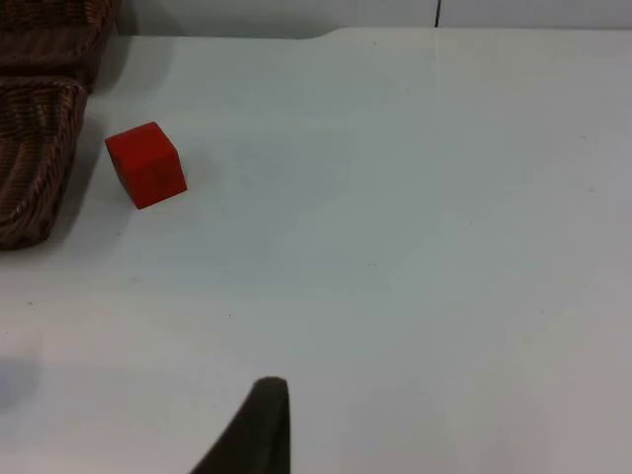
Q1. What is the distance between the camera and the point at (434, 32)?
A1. 723 mm.

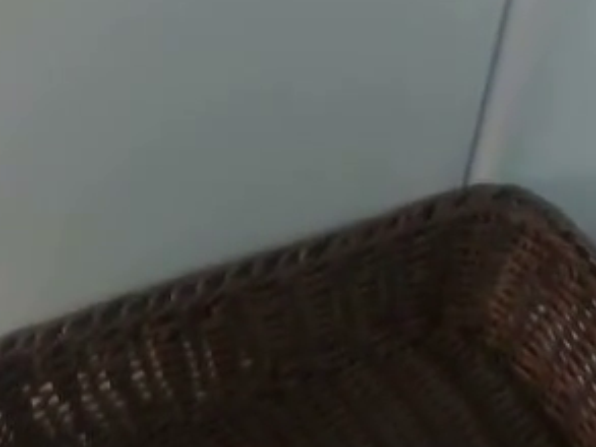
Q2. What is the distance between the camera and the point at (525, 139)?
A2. 554 mm.

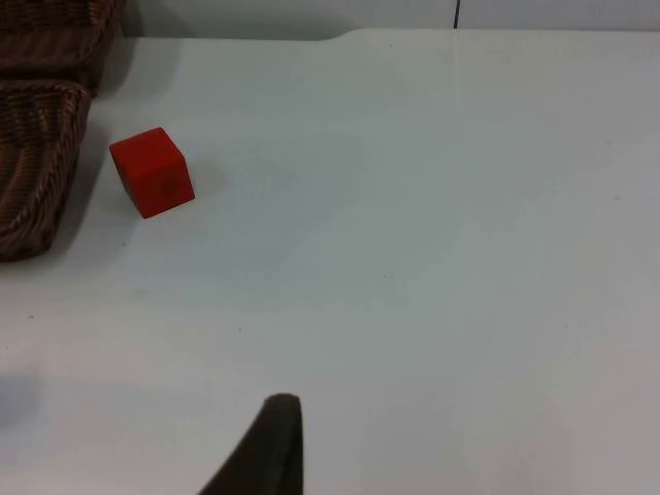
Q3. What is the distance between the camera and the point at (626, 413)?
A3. 419 mm.

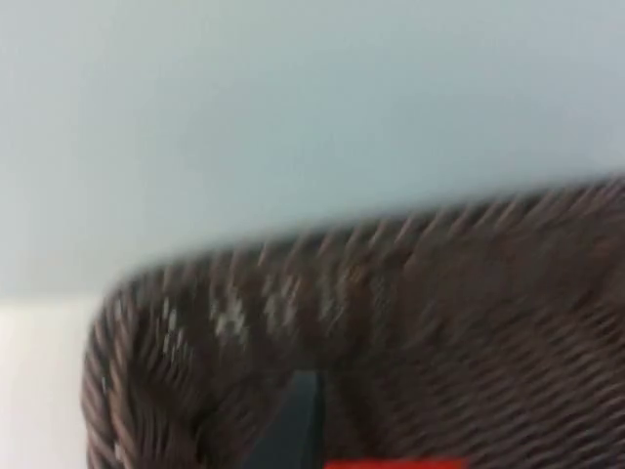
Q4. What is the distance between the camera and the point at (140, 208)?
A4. 244 mm.

